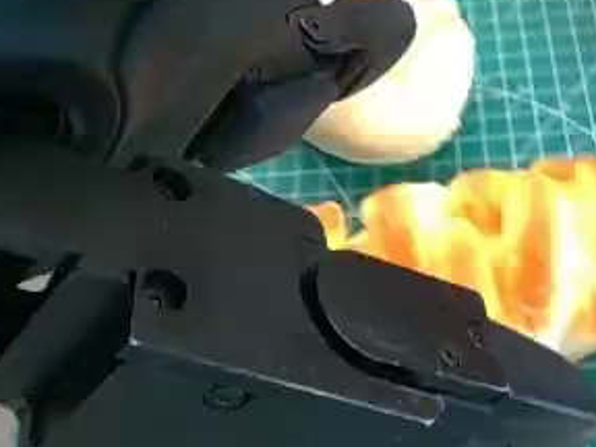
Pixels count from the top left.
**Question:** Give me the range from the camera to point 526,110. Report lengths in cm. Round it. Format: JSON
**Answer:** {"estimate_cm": 29}

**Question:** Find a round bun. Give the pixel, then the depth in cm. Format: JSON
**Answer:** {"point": [404, 85], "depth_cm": 26}

